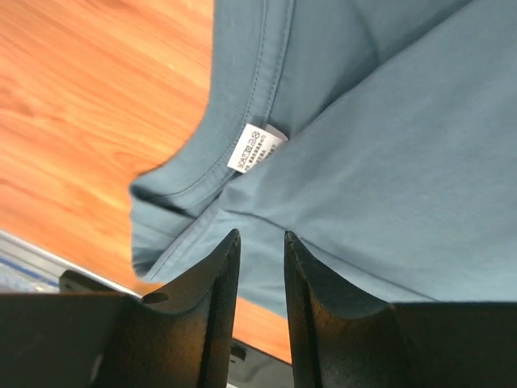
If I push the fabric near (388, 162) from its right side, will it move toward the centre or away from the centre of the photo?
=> Toward the centre.
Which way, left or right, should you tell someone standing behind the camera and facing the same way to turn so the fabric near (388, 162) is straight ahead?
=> Right.
